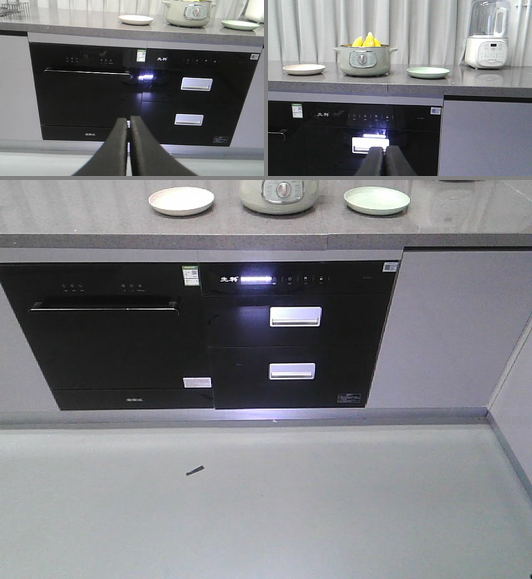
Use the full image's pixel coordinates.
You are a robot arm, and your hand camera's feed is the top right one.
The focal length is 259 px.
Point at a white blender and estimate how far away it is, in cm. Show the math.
Position in the image: (486, 35)
Edge pixels: (468, 32), (507, 34)
Size in the image = sqrt((507 - 468)**2 + (34 - 32)**2) = 39 px
True size ~ 20.8 cm
Depth = focal length * true size / size in the image = 259 * 20.8 / 39 = 138.1 cm
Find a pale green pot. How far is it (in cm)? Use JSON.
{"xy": [363, 60], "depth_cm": 117.4}
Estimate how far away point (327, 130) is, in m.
1.122
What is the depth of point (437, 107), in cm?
104.0
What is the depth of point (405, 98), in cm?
105.1
